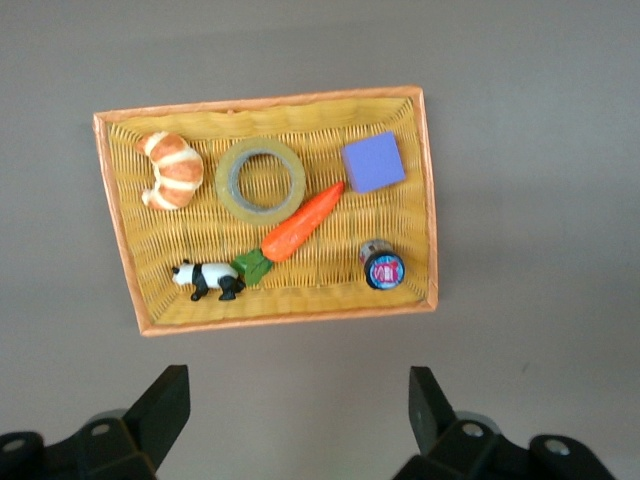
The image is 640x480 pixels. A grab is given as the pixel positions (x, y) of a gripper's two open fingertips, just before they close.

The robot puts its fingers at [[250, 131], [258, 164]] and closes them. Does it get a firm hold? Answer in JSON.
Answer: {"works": true}

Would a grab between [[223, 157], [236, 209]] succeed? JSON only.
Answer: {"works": false, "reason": "finger_hits_object"}

